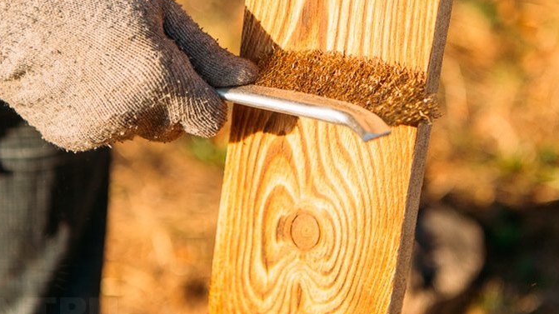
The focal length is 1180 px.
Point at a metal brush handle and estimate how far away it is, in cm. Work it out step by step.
Location: (307, 108)
Endpoints: (217, 88), (389, 128)
Apparent size = sqrt((389 - 217)^2 + (128 - 88)^2) = 177 px
Real size ≈ 9.9 cm
Depth = focal length * real size / apparent size = 1180 * 9.9 / 177 = 66.0 cm
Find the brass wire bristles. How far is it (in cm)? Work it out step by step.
Location: (354, 82)
Endpoints: (261, 61), (437, 106)
Apparent size = sqrt((437 - 261)^2 + (106 - 61)^2) = 182 px
Real size ≈ 10.7 cm
Depth = focal length * real size / apparent size = 1180 * 10.7 / 182 = 69.4 cm
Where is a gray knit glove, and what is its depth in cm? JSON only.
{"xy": [72, 46], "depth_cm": 67.3}
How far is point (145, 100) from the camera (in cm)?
67.8
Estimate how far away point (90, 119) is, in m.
0.68
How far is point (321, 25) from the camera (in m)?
0.71
